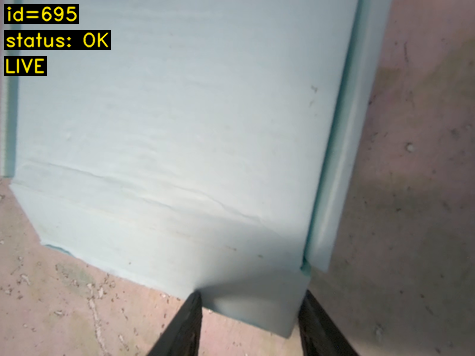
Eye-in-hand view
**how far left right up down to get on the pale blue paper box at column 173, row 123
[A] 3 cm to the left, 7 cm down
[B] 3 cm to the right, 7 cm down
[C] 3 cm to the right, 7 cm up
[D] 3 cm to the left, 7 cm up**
D

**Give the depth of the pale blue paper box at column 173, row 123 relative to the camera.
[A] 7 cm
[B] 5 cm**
A

